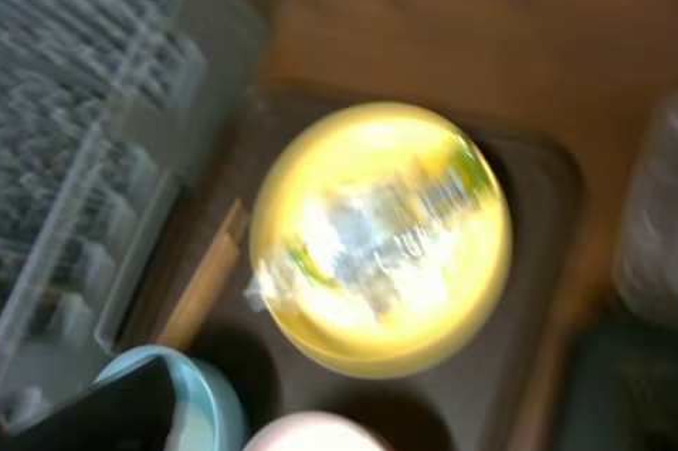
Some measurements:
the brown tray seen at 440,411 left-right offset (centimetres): 3 right
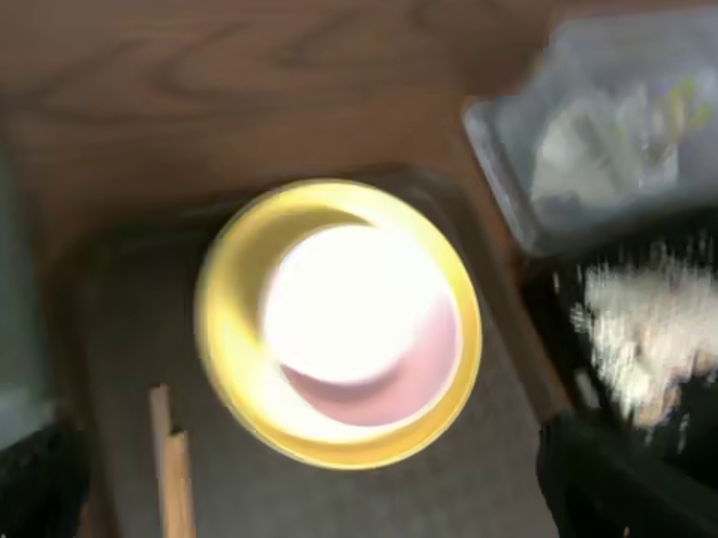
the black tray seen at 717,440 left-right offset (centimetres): 31 right
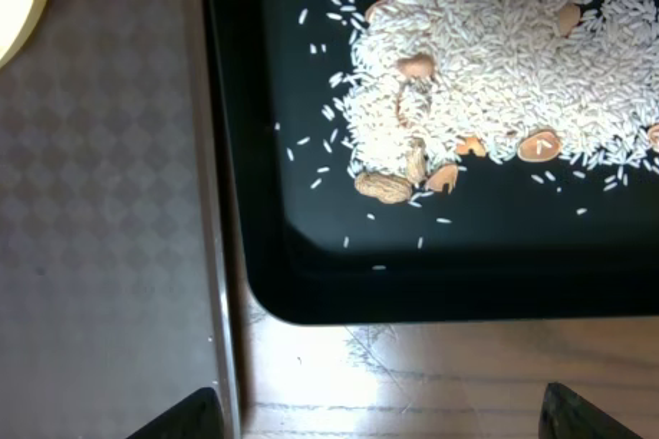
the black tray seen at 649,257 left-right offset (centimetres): 14 right
